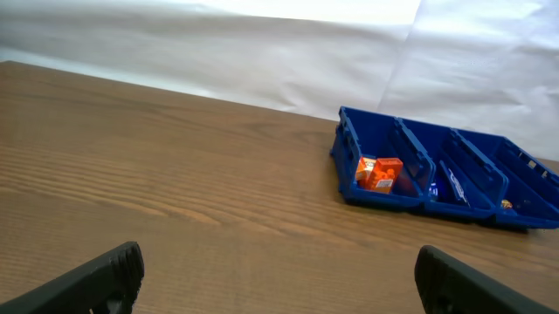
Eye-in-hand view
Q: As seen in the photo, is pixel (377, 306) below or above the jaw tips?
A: Below.
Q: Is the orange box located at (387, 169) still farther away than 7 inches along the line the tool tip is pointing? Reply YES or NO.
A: YES.
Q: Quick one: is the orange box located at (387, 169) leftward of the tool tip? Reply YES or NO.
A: NO.
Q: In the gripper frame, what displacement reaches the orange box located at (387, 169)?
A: Right 5.3 inches / down 4.3 inches / forward 10.6 inches.
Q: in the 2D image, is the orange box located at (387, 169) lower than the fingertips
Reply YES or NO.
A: NO.
